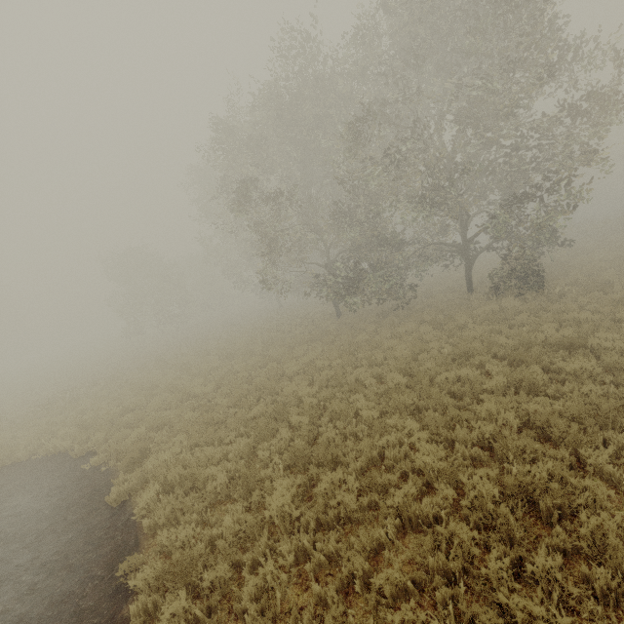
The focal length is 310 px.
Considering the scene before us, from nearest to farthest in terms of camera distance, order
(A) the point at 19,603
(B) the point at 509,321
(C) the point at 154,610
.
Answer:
(C) the point at 154,610 → (A) the point at 19,603 → (B) the point at 509,321

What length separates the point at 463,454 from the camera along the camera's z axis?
6074 millimetres

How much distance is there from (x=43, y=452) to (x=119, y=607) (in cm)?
1047

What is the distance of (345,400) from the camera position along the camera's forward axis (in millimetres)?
9641

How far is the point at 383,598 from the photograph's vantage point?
4137 millimetres

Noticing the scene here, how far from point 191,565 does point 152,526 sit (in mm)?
2072

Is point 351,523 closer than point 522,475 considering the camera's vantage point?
No

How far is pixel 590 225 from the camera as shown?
3186 cm

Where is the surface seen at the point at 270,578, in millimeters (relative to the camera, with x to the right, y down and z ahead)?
(-563, 3622, 4238)

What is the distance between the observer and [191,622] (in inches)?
167

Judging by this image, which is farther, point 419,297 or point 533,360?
point 419,297

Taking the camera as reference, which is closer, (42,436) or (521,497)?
(521,497)

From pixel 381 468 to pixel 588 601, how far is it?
11.6ft

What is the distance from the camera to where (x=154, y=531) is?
6434mm

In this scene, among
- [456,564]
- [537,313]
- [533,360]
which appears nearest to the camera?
[456,564]

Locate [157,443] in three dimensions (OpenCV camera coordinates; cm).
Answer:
(-493, 419, 996)

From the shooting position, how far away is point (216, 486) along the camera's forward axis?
6750mm

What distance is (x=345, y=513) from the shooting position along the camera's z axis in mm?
5367

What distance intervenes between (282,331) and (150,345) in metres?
21.6

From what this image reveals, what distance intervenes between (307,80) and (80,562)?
874 inches

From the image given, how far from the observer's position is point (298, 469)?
7.05 metres
